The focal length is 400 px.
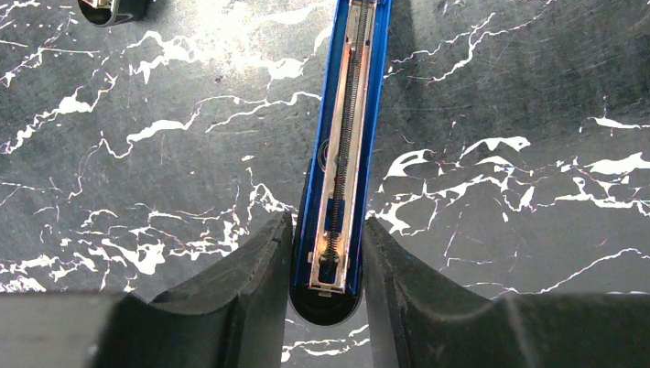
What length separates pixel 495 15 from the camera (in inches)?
7.43

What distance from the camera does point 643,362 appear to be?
3.0 cm

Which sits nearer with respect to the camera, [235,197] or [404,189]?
[404,189]

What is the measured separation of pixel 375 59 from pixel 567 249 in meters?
0.159

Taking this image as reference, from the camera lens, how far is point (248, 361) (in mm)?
67

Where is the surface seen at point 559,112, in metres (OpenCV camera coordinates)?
(0.120, -0.037, 0.198)

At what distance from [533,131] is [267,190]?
16.1cm

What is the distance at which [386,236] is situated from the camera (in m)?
0.116

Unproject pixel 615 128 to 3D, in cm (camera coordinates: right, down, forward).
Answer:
(14.7, -2.8, 19.4)

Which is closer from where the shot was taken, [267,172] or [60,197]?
[267,172]

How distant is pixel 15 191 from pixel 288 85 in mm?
261

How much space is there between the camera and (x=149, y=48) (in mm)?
244

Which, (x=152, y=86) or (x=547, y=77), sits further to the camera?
(x=152, y=86)

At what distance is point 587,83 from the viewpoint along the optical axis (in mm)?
190

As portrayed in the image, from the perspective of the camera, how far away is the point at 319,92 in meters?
0.226

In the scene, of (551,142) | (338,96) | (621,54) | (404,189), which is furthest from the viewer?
(404,189)

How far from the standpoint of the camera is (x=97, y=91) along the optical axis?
0.875ft

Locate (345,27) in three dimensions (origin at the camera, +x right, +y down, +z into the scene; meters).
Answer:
(0.009, -0.068, 0.170)

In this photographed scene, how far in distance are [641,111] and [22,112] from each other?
1.289 feet

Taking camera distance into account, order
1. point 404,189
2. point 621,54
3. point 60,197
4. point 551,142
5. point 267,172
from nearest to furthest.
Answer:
point 621,54 → point 551,142 → point 404,189 → point 267,172 → point 60,197

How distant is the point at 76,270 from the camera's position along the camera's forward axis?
1.130ft

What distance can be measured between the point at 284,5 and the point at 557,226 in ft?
0.643

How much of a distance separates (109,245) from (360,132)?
0.856 ft
